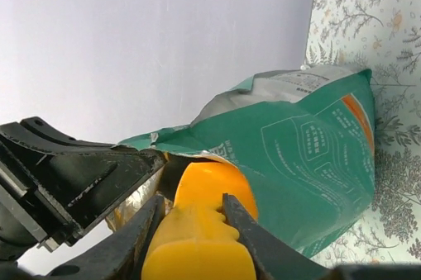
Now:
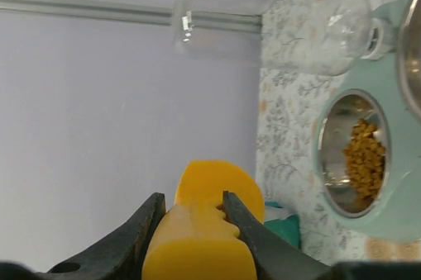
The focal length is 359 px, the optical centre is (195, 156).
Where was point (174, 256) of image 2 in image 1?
moved
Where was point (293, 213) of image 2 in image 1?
[361, 70]
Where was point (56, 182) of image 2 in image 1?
[82, 43]
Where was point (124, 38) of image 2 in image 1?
out of view
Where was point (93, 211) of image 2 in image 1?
[122, 78]
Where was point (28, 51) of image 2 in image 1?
out of view
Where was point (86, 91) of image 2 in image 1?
out of view
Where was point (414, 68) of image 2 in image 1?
out of view
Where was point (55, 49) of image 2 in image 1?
out of view
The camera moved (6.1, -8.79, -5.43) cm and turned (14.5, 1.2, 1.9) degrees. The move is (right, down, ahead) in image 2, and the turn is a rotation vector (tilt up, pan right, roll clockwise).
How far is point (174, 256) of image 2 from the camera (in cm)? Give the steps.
Match in image 1: it moved, so can't triangulate
Depth by eye ≈ 8.8 cm
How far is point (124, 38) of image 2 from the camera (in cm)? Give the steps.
Match in image 1: out of view, so can't triangulate
Depth by eye ≈ 76.7 cm
